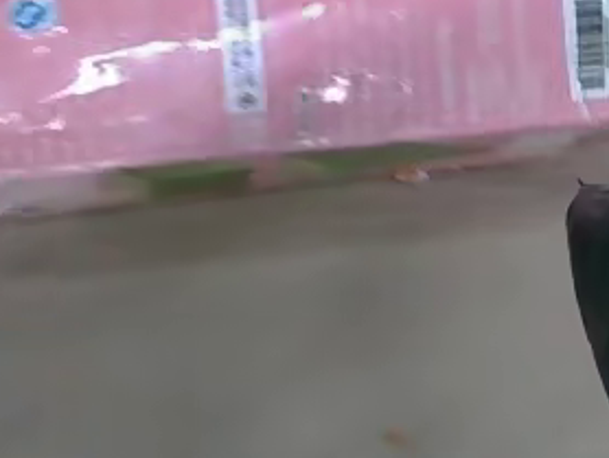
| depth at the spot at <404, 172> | 0.230 m |
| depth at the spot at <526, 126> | 0.215 m |
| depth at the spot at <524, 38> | 0.212 m |
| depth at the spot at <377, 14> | 0.207 m |
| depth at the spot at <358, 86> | 0.207 m |
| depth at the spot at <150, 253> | 0.208 m |
